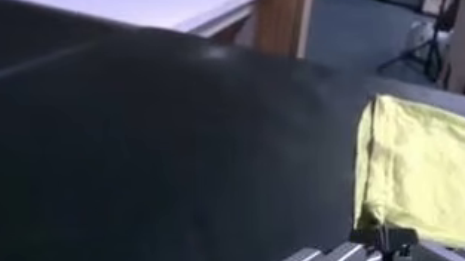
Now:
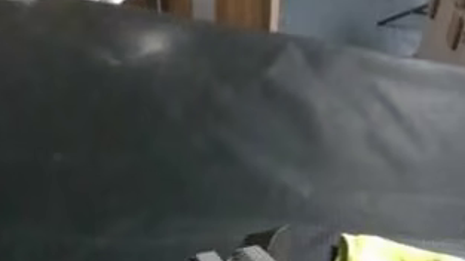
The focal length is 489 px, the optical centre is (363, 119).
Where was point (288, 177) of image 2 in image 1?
[298, 117]
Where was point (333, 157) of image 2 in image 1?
[328, 114]
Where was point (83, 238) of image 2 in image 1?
[175, 122]
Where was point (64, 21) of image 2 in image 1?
[158, 39]
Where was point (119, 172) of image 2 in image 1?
[194, 102]
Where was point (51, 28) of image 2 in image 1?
[149, 41]
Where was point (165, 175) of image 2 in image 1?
[222, 107]
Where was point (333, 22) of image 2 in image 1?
hidden
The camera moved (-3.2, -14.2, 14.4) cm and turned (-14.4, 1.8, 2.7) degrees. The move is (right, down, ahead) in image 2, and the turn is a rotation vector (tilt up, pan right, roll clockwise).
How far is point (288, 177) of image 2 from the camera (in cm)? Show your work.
Match in image 1: (298, 117)
Lens distortion: small
Corrected for the turn = (298, 117) rotated by (14.4, -1.8, -2.7) degrees = (277, -5)
Disparity in y = -5 - 177 = -182 px
Pixels from centre = -5 - 119 = -124 px
Depth = (focal length · move down - pixels from centre · move ahead) / disparity = (489 · (-14.2) - (-124) · 14.4) / (-182) = (-6943.8 - (-1785.6)) / (-182) = -5158.2 / (-182) = 28.3 cm
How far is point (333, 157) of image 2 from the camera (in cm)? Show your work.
Match in image 1: (328, 114)
Lens distortion: small
Corrected for the turn = (328, 114) rotated by (14.4, -1.8, -2.7) degrees = (308, -10)
Disparity in y = -10 - 157 = -167 px
Pixels from centre = -10 - 119 = -129 px
Depth = (focal length · move down - pixels from centre · move ahead) / disparity = (489 · (-14.2) - (-129) · 14.4) / (-167) = (-6943.8 - (-1857.6)) / (-167) = -5086.2 / (-167) = 30.5 cm
